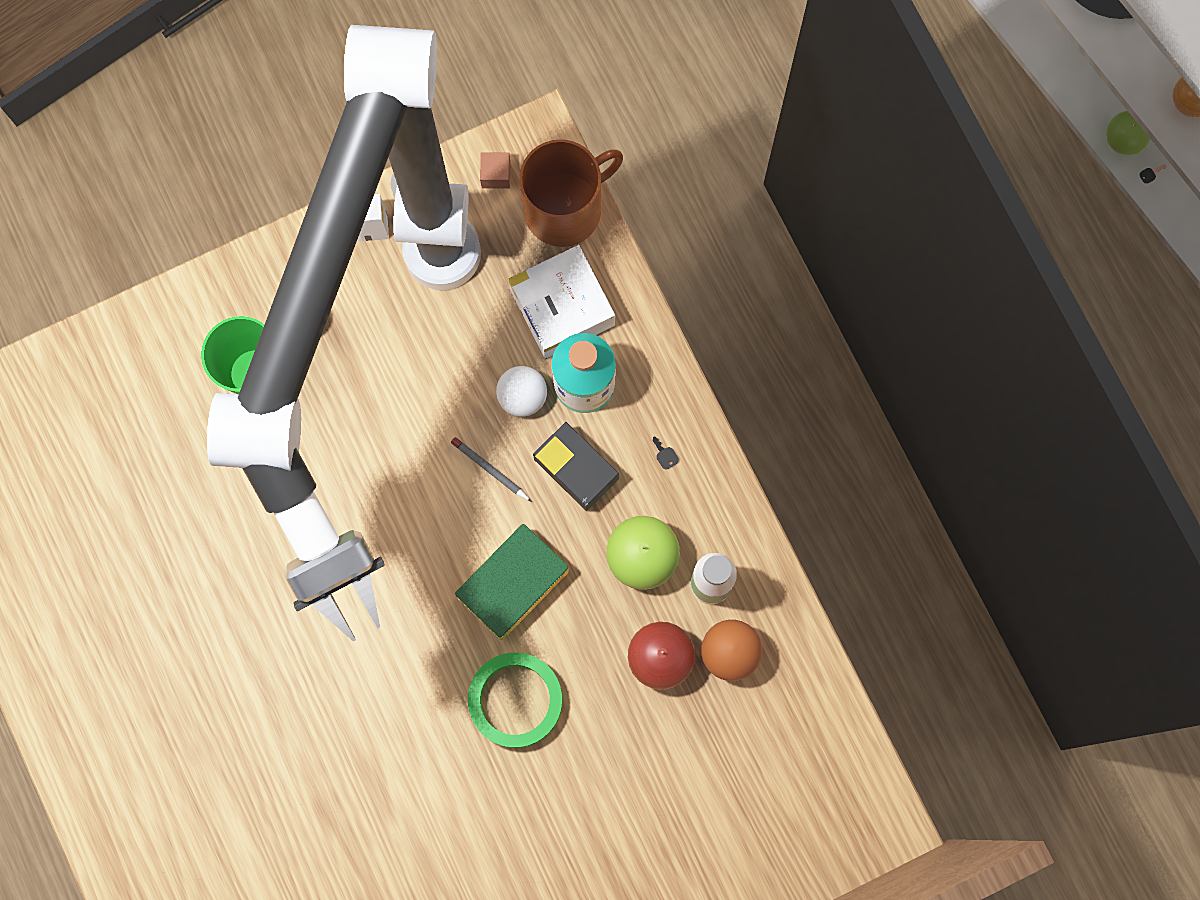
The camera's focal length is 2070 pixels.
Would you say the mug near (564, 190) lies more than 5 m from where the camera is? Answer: no
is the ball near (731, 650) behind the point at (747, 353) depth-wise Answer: no
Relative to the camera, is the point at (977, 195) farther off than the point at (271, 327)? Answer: yes
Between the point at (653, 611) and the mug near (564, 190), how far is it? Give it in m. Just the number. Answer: 0.50
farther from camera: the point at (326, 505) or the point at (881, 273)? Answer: point at (881, 273)
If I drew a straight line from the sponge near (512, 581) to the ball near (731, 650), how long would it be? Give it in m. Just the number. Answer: 0.25
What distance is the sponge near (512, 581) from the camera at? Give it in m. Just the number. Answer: 2.26
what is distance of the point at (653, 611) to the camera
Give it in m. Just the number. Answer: 2.29
